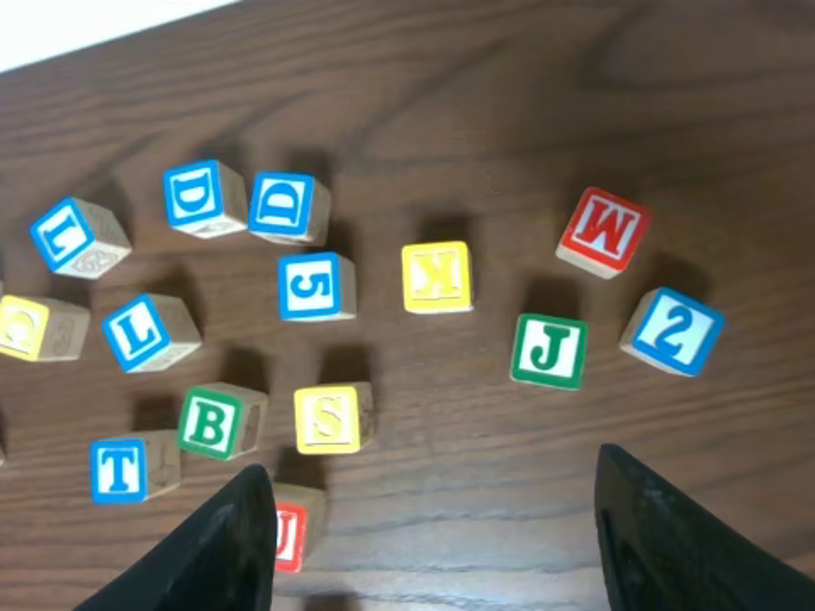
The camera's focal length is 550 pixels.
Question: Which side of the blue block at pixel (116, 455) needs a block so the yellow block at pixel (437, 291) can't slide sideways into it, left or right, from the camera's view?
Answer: Right.

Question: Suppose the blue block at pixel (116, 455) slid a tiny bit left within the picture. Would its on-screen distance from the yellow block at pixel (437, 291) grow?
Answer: Yes.

